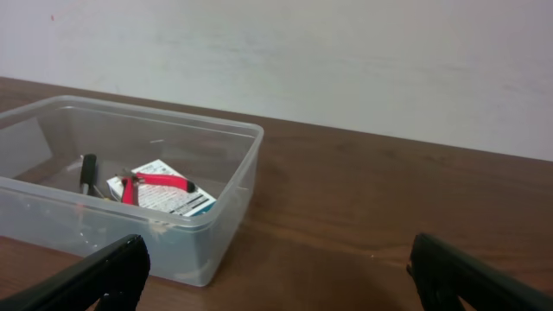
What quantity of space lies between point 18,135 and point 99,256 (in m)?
0.389

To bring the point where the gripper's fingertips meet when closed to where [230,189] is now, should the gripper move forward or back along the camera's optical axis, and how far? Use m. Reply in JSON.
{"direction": "forward", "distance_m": 0.158}

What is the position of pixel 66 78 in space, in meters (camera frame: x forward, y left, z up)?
(0.721, 0.538, 0.198)

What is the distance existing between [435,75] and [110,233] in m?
0.567

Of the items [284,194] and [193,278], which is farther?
[284,194]

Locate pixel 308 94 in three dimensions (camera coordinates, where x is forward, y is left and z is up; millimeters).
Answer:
(595, -72, 127)

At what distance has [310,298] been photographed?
26.7 cm

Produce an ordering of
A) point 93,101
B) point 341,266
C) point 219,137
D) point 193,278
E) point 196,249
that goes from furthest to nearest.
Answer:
point 93,101, point 219,137, point 341,266, point 193,278, point 196,249

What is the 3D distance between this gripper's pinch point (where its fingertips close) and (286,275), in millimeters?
213

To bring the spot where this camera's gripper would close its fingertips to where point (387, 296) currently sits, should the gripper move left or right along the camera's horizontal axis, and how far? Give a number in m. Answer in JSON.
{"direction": "right", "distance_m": 0.111}

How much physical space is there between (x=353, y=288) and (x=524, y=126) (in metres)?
0.503

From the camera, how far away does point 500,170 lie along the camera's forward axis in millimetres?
500

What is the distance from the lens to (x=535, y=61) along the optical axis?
0.474 meters

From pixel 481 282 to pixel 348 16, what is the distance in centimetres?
53.0

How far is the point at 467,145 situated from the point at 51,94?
3.153 ft

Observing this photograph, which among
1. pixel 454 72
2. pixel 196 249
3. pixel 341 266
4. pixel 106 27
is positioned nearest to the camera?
pixel 196 249

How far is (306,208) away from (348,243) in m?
0.073

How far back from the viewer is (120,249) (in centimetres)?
8.1

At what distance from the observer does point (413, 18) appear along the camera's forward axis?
1.587 feet

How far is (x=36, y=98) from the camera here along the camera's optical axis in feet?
2.157

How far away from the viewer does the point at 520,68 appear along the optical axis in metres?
0.484

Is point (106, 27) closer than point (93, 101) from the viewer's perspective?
No

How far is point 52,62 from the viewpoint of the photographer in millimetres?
707

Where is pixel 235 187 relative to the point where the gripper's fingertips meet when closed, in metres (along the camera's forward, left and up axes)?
(0.163, 0.035, 0.004)

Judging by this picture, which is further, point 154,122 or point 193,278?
point 154,122

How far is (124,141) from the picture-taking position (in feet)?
1.362

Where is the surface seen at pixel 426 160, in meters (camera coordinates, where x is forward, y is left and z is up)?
(0.518, -0.283, -0.011)
